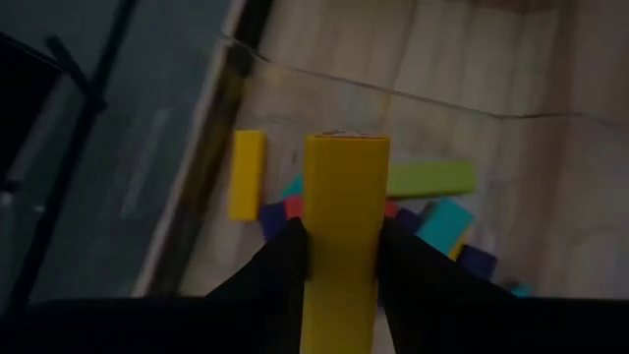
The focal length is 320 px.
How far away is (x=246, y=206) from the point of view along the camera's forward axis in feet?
0.83

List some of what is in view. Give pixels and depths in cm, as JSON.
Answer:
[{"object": "long yellow block", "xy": [343, 212], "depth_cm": 9.0}]

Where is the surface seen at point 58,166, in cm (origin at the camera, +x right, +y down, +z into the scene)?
(-105.5, -5.5, 128.4)

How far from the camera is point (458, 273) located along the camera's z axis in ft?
0.22

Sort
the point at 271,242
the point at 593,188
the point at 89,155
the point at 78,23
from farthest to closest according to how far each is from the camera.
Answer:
the point at 78,23
the point at 89,155
the point at 593,188
the point at 271,242

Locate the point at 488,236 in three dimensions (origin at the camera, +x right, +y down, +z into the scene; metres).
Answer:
(0.132, 0.043, 0.242)

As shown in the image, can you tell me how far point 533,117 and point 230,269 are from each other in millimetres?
275

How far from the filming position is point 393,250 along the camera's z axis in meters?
0.09

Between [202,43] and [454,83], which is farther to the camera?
[202,43]

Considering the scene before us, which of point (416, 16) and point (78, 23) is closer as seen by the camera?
point (416, 16)

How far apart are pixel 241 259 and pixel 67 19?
171.4 centimetres

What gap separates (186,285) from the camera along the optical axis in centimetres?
27.2

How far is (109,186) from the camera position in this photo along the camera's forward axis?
121.4cm

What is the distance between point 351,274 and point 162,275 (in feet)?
0.73

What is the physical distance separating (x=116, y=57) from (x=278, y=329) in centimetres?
158.4

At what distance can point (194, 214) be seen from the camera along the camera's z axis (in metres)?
0.27

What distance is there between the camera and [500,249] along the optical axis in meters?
0.24

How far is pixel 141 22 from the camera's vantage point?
1299 mm
